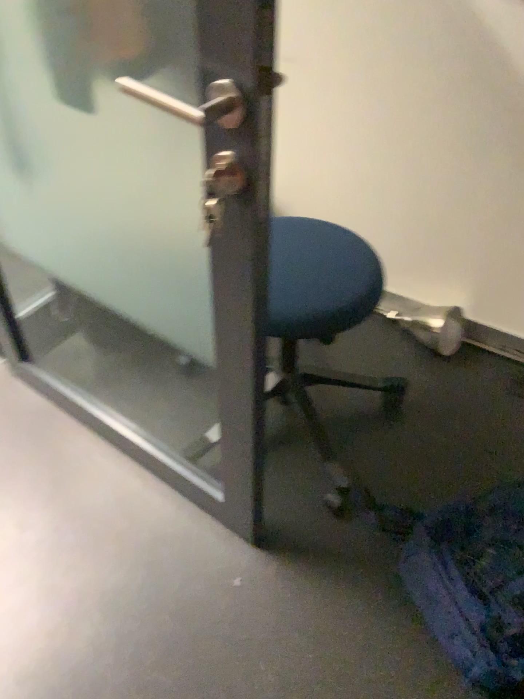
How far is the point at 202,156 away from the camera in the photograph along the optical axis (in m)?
0.76

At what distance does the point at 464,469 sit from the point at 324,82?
3.75 ft

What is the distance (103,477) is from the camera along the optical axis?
1.50 metres

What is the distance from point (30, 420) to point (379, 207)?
3.97 feet

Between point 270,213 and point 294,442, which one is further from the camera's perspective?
point 294,442

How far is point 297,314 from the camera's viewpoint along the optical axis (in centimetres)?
120

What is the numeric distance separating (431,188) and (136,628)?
1.36 m

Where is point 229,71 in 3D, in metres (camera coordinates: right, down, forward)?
(-0.04, -0.34, 0.74)

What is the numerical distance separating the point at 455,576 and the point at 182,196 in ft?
2.91

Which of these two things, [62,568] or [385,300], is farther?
[385,300]

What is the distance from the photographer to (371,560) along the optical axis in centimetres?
135

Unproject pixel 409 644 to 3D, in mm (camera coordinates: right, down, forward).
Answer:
(308, 626, 1210)

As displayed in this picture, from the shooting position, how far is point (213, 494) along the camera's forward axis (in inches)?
55.6

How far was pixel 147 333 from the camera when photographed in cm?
184

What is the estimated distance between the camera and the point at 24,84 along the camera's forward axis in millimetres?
1058

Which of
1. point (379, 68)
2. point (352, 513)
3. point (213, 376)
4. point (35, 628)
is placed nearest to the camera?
point (213, 376)

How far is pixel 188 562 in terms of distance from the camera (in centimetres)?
133

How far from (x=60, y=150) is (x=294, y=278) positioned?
0.53m

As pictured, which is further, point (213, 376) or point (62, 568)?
point (62, 568)

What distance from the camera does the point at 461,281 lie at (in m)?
1.80

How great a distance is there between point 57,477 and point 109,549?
258mm

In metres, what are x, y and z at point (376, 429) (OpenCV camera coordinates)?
(0.32, 0.24, 1.63)

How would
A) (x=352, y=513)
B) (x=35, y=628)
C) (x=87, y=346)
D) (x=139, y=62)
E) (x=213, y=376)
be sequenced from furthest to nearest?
(x=87, y=346), (x=352, y=513), (x=35, y=628), (x=213, y=376), (x=139, y=62)
